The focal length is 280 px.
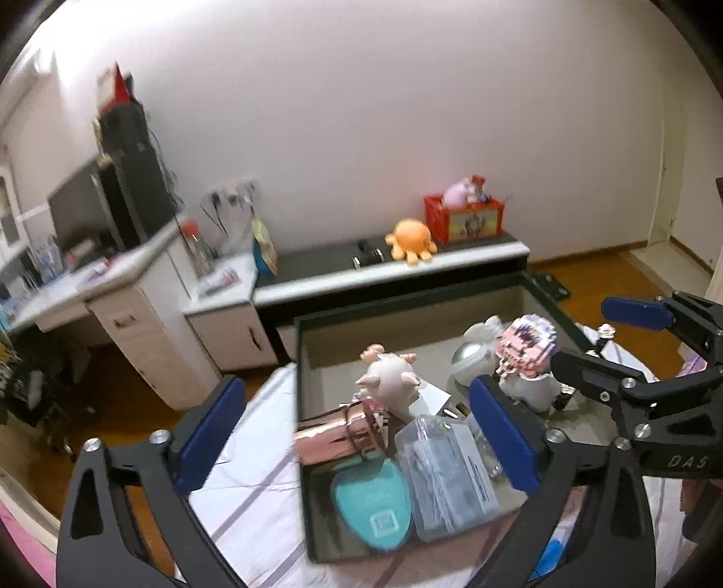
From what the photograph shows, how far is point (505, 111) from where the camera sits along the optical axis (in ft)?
3.313

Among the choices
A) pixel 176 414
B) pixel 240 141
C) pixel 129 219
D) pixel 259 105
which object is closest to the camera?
pixel 129 219

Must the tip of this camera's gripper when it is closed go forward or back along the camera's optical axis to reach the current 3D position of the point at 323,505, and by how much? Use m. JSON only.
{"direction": "forward", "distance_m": 0.027}

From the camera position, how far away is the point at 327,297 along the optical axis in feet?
3.343

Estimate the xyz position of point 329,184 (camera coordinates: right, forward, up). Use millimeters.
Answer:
(-112, 1144, 496)

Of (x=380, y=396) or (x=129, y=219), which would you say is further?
(x=129, y=219)

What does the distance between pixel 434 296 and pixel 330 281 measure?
74.9 cm

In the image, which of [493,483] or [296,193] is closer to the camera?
[493,483]

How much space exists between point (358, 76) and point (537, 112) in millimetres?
984

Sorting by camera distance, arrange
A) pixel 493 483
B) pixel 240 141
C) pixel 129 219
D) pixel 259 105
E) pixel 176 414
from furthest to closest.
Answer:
pixel 176 414 → pixel 240 141 → pixel 259 105 → pixel 129 219 → pixel 493 483

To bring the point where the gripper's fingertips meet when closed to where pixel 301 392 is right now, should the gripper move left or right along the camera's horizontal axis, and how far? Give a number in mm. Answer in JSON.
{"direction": "left", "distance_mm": 45}

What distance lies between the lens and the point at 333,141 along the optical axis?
1.038 metres

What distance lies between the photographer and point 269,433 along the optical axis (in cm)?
24.0

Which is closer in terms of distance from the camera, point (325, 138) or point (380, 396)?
point (380, 396)

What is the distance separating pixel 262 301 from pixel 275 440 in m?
0.809

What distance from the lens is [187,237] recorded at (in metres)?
1.018

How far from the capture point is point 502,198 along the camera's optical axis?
128.6cm

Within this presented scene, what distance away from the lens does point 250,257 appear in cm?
119.7

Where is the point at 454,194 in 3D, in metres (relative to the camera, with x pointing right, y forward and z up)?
(0.429, 1.089, 0.445)

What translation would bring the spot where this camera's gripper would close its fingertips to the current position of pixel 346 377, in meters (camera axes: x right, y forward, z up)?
(-0.008, 0.154, -0.049)

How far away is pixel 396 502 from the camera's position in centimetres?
15.0

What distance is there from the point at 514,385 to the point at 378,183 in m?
1.132

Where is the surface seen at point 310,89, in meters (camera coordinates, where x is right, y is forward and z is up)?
(-0.179, 0.889, 0.847)

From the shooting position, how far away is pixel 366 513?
0.480 ft

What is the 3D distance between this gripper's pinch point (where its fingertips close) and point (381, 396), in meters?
0.081

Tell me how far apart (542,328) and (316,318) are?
0.222 metres

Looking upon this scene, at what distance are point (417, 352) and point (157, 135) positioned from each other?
4.405ft
